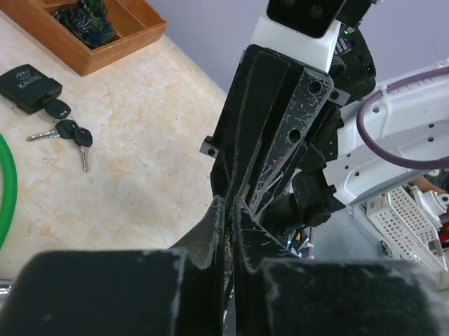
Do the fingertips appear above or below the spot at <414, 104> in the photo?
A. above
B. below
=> B
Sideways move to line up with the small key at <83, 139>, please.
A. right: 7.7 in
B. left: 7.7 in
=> B
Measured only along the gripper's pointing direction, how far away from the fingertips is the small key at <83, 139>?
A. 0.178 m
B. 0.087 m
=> A
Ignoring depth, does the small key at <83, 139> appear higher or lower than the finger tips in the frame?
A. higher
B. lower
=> A
